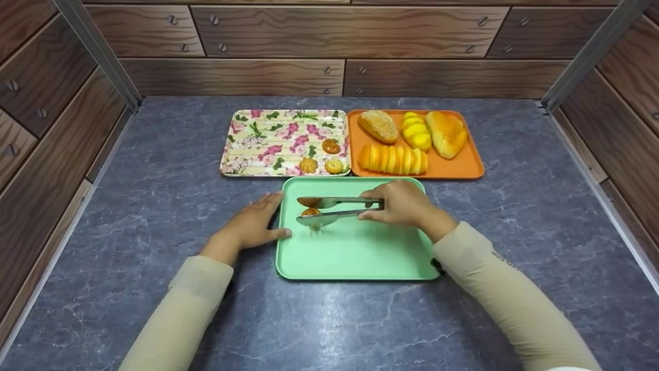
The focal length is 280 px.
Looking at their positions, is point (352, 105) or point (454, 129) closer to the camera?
point (454, 129)

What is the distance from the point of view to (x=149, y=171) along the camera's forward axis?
646mm

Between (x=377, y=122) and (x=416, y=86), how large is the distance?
0.711 feet

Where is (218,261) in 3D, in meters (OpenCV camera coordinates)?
(-0.152, 0.123, 0.422)

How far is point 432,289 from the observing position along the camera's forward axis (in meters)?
0.50

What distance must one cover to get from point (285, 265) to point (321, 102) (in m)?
0.46

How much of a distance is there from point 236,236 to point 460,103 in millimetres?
690

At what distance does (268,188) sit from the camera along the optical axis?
62.1cm

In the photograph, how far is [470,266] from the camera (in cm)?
39.0

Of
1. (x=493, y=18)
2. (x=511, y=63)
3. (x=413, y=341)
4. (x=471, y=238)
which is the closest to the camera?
(x=471, y=238)

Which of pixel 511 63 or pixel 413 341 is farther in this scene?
pixel 511 63

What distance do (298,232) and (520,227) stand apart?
1.474ft

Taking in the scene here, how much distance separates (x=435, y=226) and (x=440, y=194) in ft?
0.67

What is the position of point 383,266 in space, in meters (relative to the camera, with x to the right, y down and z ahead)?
(0.119, 0.161, 0.515)

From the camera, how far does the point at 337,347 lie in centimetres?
44.8

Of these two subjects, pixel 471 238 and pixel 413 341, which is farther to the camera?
pixel 413 341

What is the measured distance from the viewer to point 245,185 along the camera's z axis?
2.040 ft

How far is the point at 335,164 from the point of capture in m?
0.65

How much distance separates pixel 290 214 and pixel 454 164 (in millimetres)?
394

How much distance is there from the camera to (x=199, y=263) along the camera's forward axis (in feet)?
1.35

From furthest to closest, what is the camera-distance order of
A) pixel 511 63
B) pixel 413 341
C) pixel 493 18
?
pixel 511 63, pixel 493 18, pixel 413 341

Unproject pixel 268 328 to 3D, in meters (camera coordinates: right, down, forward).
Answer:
(-0.084, 0.247, 0.464)

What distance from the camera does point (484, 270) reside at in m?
0.38
